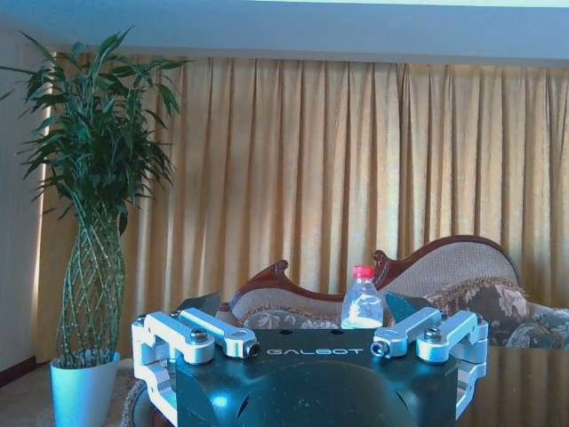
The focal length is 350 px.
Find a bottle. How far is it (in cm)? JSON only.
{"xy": [362, 300], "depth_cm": 54.3}
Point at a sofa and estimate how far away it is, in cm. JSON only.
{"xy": [418, 288], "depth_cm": 193.2}
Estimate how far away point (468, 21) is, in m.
1.96
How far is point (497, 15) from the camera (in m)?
1.89
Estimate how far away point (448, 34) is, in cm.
211.1
